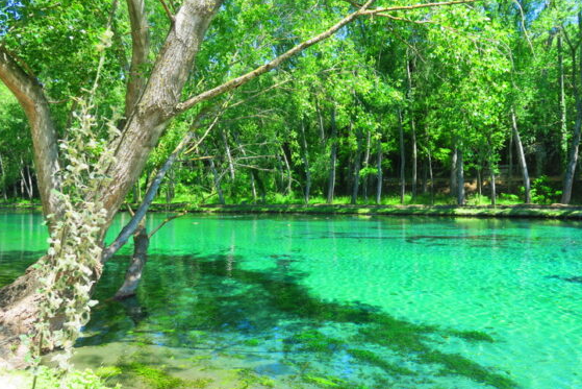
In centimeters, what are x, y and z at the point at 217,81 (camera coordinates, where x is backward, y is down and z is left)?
(-915, -238, 156)

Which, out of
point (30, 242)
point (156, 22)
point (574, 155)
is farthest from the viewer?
point (574, 155)

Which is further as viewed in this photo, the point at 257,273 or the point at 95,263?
the point at 257,273

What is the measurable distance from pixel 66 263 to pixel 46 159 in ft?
12.9

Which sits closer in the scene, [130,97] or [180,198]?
[130,97]

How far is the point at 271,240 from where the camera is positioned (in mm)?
19381

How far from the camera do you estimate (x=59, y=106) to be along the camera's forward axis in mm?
10830

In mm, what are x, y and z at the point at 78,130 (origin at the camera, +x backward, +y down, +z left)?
(-2436, -356, 1189)

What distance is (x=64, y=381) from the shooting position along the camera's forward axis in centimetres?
230

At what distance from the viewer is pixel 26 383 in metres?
4.25

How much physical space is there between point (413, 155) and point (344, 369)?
98.6ft

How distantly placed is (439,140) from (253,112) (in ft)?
92.0

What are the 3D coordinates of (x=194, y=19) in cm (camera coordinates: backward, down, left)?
(-477, -193, 107)

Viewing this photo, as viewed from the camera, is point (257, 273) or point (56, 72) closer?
point (56, 72)

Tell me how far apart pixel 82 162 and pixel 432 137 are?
34429 millimetres

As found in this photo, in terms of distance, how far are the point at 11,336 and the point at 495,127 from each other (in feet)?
95.9

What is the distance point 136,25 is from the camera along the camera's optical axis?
20.7ft

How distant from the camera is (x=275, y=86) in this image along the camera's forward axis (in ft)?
23.6

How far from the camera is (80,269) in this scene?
89.9 inches

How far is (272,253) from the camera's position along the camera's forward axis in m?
15.5

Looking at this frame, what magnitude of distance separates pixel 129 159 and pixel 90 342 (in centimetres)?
324

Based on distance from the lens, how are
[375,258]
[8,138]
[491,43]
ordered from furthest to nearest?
[8,138] > [375,258] > [491,43]

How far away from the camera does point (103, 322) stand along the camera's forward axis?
7302mm
